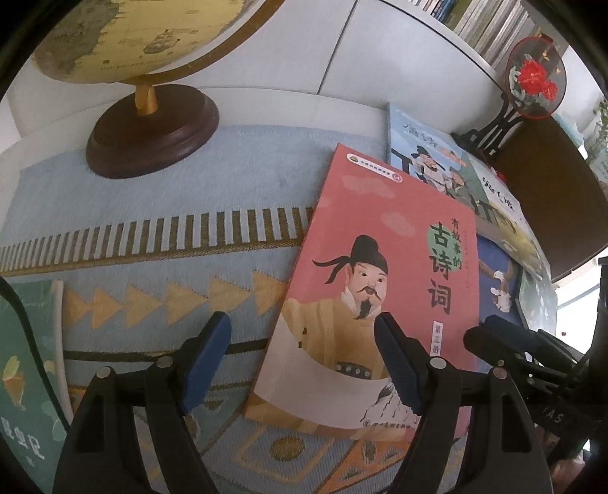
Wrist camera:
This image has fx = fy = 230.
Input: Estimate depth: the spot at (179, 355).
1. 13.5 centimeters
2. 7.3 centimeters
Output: 2. 7.3 centimeters
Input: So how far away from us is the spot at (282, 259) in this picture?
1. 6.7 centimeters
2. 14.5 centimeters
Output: 2. 14.5 centimeters
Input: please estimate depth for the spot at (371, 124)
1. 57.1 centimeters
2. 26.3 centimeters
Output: 2. 26.3 centimeters
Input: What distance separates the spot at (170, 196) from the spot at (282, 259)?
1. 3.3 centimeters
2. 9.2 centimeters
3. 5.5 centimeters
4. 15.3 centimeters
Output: 2. 9.2 centimeters
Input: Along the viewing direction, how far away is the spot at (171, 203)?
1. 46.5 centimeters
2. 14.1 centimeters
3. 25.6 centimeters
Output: 2. 14.1 centimeters
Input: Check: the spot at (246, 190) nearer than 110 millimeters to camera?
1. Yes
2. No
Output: 2. No
